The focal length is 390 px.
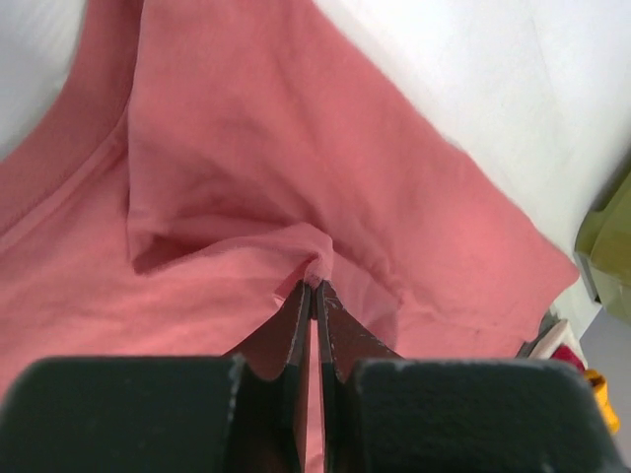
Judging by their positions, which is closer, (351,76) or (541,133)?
(351,76)

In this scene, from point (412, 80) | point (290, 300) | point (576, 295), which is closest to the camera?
point (290, 300)

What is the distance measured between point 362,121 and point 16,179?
179 millimetres

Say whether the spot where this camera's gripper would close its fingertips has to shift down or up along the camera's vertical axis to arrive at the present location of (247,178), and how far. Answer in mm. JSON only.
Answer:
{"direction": "up", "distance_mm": 52}

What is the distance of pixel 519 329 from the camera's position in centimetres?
52.6

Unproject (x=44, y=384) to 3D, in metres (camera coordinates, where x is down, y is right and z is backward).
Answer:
(0.012, -0.023, -0.033)

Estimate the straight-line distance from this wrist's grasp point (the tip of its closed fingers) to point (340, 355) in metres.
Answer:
0.073

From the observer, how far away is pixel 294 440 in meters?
0.064

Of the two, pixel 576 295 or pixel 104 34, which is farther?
pixel 576 295

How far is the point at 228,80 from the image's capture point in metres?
0.184

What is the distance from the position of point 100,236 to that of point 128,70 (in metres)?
0.076

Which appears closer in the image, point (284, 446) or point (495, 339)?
point (284, 446)

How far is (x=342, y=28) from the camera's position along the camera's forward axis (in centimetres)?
21.0

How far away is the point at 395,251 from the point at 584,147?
0.980 feet

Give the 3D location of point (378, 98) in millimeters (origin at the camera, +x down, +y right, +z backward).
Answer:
(-90, 37, -240)

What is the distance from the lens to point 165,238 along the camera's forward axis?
0.196 meters

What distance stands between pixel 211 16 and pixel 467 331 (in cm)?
40.9

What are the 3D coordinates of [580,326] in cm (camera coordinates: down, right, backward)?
(16.0, 50.1, -73.1)

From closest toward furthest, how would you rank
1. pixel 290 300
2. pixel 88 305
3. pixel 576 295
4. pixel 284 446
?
pixel 284 446
pixel 290 300
pixel 88 305
pixel 576 295

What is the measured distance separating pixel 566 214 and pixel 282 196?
42.2 centimetres

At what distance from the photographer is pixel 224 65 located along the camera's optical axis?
0.592 ft

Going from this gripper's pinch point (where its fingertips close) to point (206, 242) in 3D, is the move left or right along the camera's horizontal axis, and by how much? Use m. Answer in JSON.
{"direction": "left", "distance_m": 0.059}

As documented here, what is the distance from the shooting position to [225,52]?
7.03 inches

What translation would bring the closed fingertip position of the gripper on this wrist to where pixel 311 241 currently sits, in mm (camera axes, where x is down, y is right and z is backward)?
(-18, -3, -88)

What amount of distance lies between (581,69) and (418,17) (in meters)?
0.233

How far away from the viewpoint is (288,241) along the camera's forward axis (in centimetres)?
22.8

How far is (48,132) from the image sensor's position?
0.155 meters
